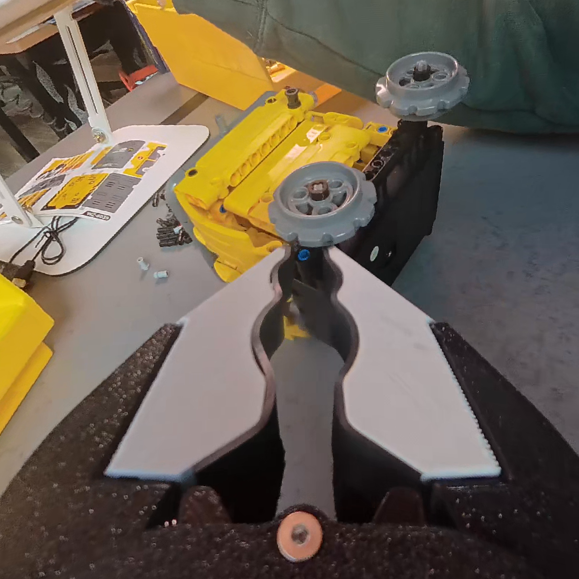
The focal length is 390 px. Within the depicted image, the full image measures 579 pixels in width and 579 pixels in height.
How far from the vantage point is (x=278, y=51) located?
0.262 meters

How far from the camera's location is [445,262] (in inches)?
9.15

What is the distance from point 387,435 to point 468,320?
156 millimetres

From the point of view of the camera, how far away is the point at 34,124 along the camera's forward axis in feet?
8.736

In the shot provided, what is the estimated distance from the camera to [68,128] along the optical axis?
1721 millimetres

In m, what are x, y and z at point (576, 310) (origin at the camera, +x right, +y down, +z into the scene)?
(0.146, 0.011, 0.189)

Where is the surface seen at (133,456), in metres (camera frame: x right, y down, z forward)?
(-0.026, 0.028, 0.068)

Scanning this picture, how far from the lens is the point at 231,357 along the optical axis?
0.285ft

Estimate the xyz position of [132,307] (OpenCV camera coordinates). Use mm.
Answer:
(-112, 13, 289)

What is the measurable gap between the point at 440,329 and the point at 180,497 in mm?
66

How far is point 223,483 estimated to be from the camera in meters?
0.068

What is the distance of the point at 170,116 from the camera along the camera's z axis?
49.6 cm

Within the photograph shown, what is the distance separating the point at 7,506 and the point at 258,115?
192mm

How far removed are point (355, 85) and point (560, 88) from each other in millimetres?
126

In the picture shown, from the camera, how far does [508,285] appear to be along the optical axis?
209 mm

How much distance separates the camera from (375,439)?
6.8 centimetres

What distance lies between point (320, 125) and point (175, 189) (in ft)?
0.265
